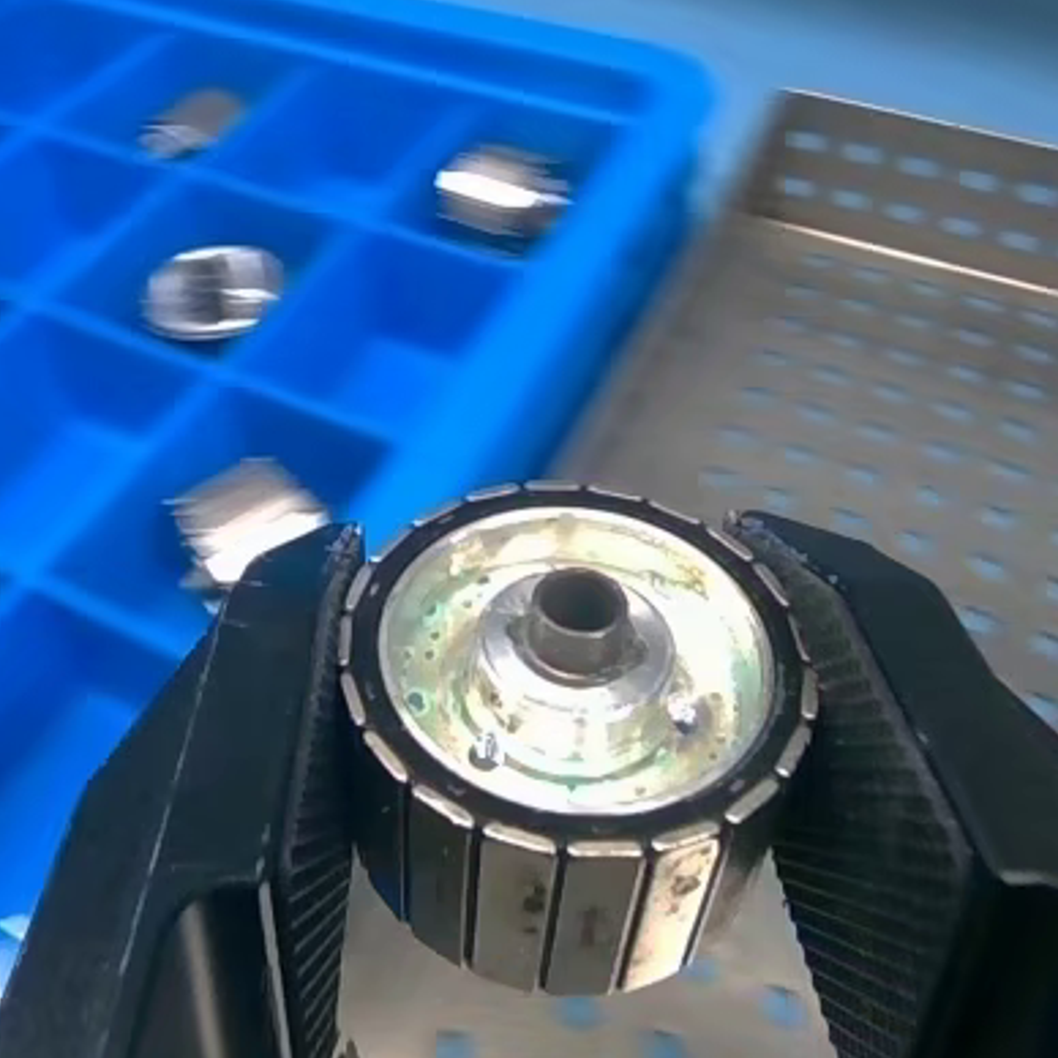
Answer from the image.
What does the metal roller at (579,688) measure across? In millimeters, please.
Best guess: 30 millimeters.
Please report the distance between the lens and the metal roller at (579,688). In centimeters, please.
The depth is 7.4 centimeters.
